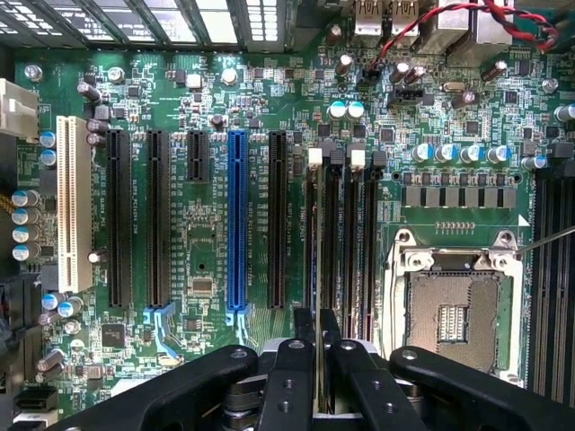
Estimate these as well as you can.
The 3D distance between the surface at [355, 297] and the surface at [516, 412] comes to 11.3 centimetres.
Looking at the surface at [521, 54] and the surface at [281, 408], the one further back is the surface at [521, 54].
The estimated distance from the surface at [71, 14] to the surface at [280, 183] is 12.0 centimetres.
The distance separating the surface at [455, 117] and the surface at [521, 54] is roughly 4.9 centimetres.
